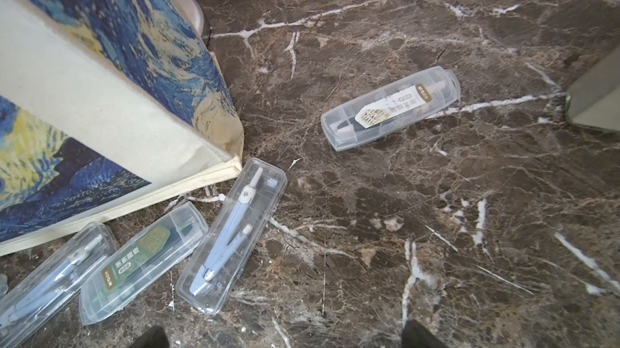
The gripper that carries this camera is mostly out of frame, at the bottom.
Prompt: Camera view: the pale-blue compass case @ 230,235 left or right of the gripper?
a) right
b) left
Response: b

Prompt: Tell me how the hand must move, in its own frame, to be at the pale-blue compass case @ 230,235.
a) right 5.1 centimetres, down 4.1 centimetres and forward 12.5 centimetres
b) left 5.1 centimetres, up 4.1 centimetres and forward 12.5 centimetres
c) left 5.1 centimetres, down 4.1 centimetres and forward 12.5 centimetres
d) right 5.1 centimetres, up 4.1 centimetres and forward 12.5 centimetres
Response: c

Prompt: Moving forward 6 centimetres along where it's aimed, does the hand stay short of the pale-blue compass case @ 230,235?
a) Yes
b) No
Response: a

